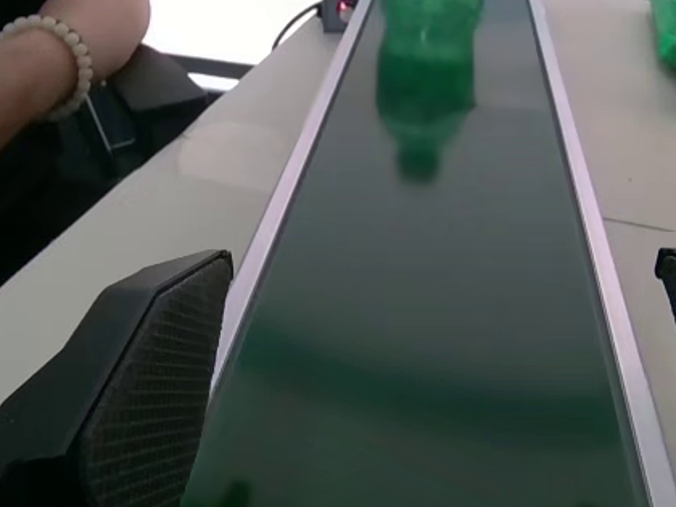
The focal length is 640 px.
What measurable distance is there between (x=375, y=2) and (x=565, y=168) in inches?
6.25

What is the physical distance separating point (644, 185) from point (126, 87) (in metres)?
0.44

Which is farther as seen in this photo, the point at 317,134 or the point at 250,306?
the point at 317,134

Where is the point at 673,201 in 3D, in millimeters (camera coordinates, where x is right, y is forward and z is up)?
(167, 302, 25)

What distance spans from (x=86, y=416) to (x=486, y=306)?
10.0cm

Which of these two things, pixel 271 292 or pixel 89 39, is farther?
pixel 89 39

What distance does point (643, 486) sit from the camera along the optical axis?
0.364 feet

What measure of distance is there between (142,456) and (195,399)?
0.66 inches

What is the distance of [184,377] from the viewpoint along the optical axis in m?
0.08

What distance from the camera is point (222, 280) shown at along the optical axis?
3.90 inches

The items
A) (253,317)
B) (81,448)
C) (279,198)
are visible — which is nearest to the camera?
(81,448)

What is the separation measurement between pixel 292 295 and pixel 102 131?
1.933ft

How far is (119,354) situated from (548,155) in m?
0.16

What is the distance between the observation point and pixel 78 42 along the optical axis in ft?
1.67

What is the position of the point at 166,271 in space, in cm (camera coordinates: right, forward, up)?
(-2.3, 8.8, -0.2)

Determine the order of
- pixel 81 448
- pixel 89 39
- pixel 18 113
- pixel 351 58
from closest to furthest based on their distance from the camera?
1. pixel 81 448
2. pixel 351 58
3. pixel 18 113
4. pixel 89 39

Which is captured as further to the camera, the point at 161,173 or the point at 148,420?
the point at 161,173

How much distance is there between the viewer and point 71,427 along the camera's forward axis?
6.1cm

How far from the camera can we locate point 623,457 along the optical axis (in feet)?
0.38

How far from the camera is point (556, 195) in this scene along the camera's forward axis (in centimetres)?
17.5

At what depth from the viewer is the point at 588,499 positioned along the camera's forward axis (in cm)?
10.9

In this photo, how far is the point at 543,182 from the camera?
17.9 centimetres

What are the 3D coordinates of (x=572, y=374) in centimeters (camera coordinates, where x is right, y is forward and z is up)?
(4.9, 13.0, -2.5)
